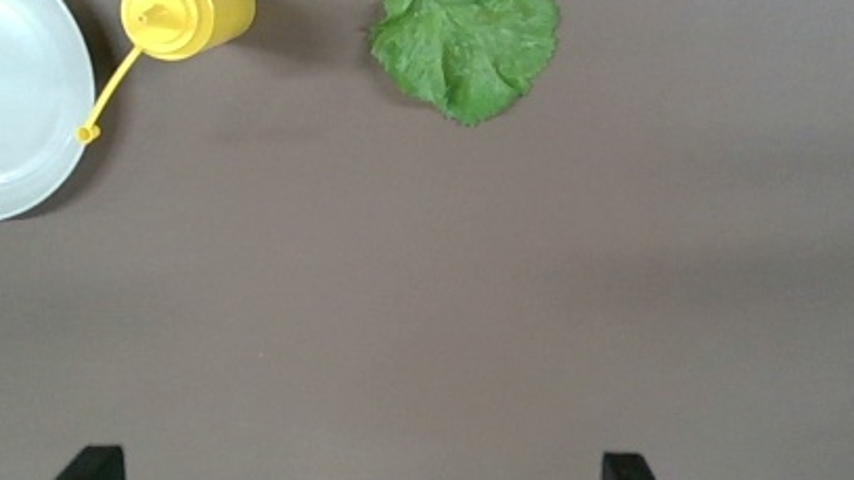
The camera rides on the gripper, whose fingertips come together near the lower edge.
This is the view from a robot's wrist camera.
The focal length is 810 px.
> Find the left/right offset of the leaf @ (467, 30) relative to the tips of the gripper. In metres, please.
0.04 metres right.
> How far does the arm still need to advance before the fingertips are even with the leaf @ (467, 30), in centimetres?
About 39 centimetres.
